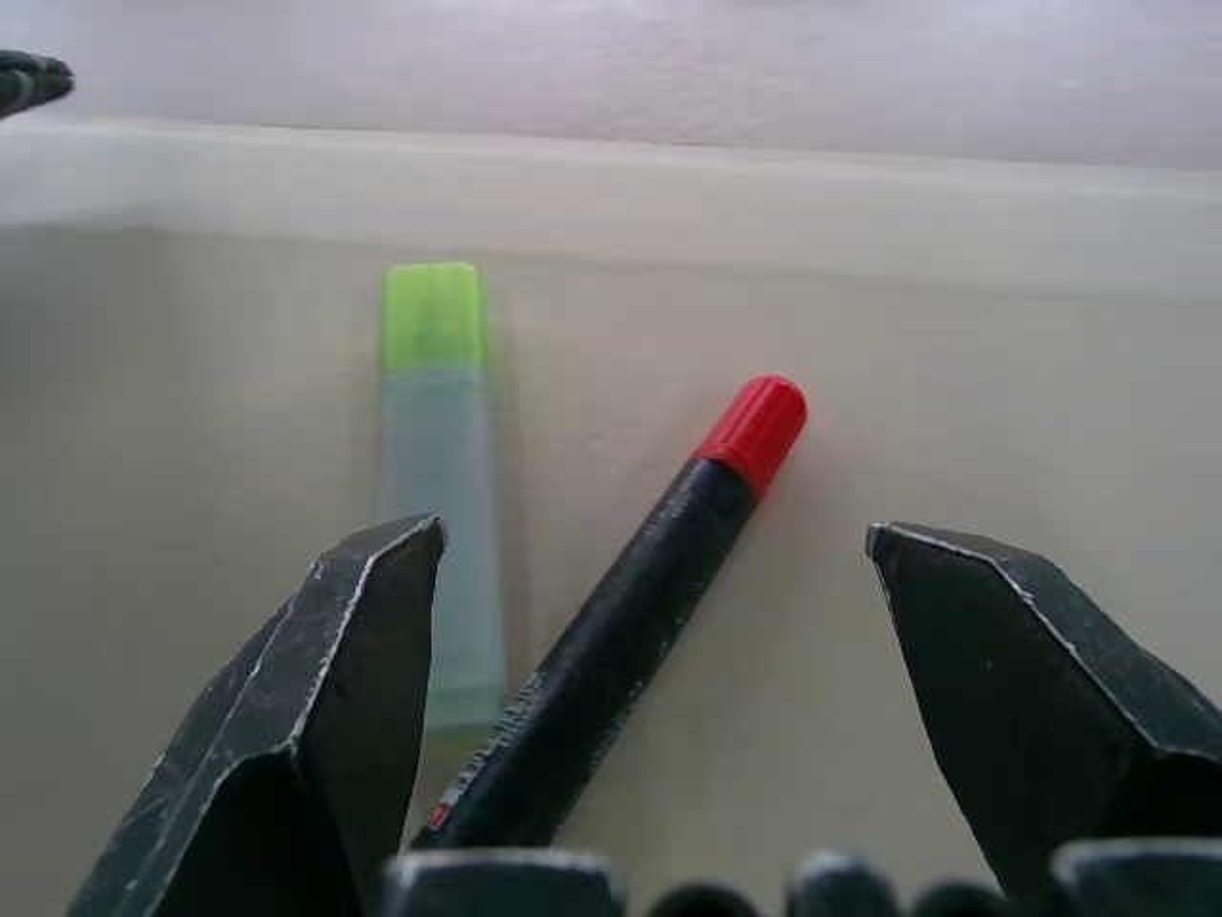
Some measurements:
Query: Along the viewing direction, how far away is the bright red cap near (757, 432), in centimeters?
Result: about 15.8cm
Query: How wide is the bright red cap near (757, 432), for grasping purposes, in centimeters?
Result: about 1.5cm
